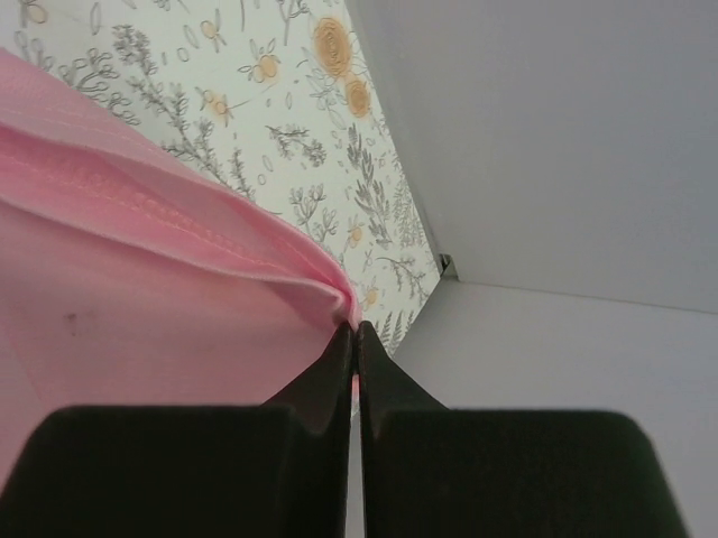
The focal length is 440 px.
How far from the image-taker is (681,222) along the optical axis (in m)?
0.33

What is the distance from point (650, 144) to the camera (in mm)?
309

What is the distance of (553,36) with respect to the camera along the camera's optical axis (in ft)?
0.97

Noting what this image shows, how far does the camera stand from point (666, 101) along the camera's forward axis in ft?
0.94

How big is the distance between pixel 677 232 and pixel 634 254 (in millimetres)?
39

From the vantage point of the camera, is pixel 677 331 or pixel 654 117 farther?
pixel 677 331

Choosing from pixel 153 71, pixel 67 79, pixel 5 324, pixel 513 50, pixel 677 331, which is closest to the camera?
pixel 5 324

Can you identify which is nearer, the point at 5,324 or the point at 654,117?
the point at 5,324

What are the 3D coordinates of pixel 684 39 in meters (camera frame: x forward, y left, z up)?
(0.261, -0.195, 0.140)

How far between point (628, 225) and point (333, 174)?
0.24 m

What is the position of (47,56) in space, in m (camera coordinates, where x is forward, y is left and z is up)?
(0.182, 0.130, 0.091)

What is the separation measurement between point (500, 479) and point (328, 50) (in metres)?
0.33

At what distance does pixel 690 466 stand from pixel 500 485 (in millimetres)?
364

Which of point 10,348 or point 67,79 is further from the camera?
point 67,79

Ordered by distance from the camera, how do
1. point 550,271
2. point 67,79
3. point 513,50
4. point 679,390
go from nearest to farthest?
point 67,79, point 513,50, point 679,390, point 550,271

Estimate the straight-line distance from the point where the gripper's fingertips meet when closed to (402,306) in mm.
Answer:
272

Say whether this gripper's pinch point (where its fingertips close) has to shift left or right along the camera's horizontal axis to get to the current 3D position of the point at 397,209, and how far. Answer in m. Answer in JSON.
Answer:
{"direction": "right", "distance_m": 0.036}

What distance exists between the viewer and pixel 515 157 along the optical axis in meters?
0.37

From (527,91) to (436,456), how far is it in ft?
1.17

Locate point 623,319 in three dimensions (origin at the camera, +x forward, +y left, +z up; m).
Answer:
(0.402, -0.243, -0.042)

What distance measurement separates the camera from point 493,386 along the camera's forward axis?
0.40 m

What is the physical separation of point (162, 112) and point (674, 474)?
0.39 m

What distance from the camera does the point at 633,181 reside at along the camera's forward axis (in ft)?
1.09

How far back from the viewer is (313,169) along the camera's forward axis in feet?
1.01

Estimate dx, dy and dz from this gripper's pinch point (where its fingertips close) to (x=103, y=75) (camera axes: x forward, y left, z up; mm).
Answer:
(50, 115, 110)

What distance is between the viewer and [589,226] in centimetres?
38.0

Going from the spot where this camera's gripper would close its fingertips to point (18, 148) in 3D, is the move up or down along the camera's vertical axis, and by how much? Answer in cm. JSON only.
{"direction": "up", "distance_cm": 6.1}
